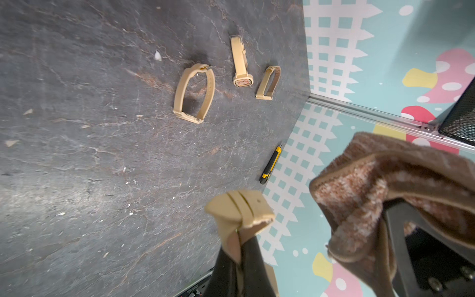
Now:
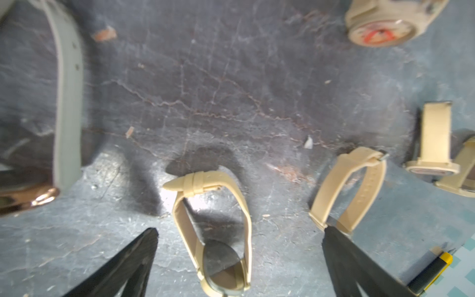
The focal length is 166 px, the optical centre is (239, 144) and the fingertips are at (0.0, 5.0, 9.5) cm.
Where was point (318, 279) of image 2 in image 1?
[200, 171]
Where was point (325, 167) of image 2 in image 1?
[177, 77]
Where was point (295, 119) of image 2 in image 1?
[140, 34]
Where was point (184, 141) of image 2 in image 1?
[31, 37]
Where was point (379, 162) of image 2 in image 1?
[206, 70]
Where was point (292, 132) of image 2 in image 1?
[141, 44]
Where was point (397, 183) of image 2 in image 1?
[233, 95]
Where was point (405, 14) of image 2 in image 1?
out of view
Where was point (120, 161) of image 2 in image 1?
out of view
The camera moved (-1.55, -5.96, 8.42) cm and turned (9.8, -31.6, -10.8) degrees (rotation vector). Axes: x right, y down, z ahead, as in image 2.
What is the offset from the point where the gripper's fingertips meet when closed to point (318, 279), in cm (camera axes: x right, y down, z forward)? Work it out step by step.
Match in image 1: (200, 171)
Lens distortion: small, but non-square pixels can throw off triangulation
Depth by eye ≈ 21.0 cm
Right of the camera ≈ 9.9 cm
Down from the camera ≈ 16.0 cm
From the fingertips = (right, down, depth) − fingertips = (9.9, 16.0, 21.0) − (0.0, 5.0, 9.5) = (9.9, 11.0, 11.5) cm
Would closing now pinch that exact spot? no
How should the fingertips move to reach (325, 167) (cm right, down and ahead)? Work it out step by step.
Match in image 1: (177, 77)
Lens distortion: small, but non-square pixels can throw off triangulation
Depth by eye ≈ 14.0 cm
Right of the camera = (x − centre x) × depth / focal length = (325 − 239) × 14.0 / 166 = 7.3 cm
Down from the camera = (y − centre y) × depth / focal length = (167 − 144) × 14.0 / 166 = 1.9 cm
From the fingertips = (right, down, depth) − fingertips = (7.3, 1.9, 14.0) − (0.0, 5.0, 9.5) = (7.3, -3.1, 4.5) cm
Would closing now pinch that exact spot? no
